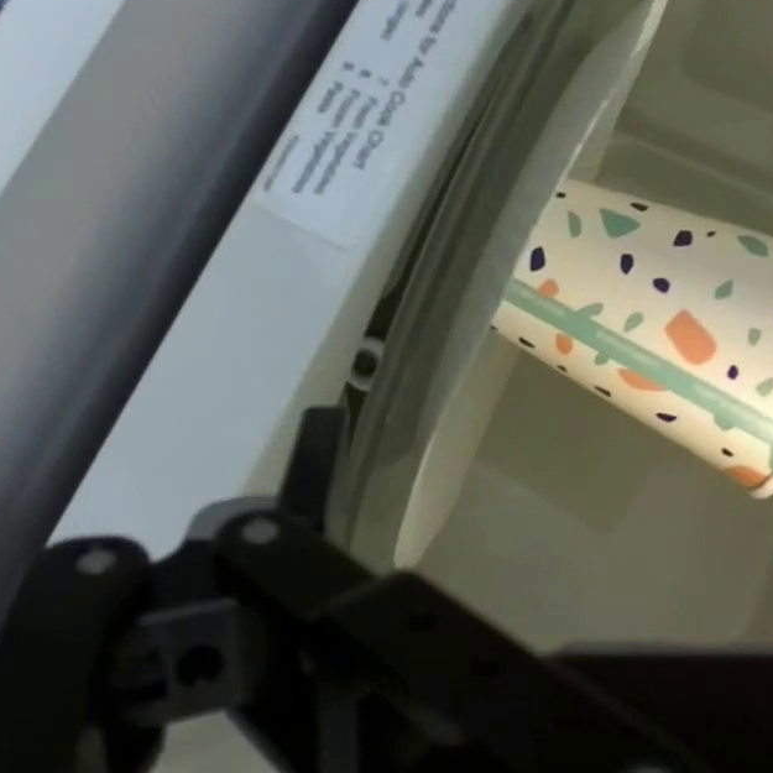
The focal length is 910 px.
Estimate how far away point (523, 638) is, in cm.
47.5
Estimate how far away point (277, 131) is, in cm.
22.5
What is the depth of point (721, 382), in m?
0.282
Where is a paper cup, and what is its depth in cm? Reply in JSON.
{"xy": [698, 317], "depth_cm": 28.3}
